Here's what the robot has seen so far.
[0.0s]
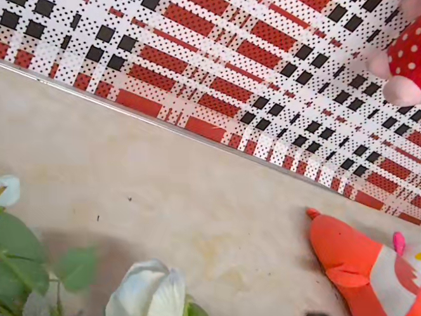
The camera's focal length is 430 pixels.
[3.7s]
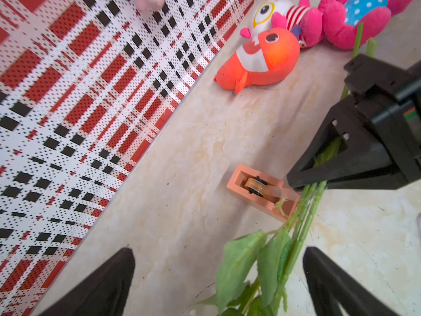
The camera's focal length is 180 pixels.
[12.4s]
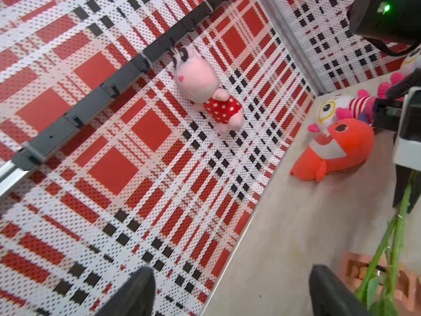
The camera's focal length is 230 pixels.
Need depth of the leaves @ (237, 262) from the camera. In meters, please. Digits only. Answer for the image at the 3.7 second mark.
0.126
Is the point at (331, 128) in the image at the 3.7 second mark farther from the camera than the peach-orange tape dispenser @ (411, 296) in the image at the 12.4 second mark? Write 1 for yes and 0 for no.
0
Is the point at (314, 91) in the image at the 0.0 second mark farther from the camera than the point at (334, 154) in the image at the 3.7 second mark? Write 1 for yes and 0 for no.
1
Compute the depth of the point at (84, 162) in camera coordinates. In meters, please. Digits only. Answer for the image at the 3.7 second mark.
0.445
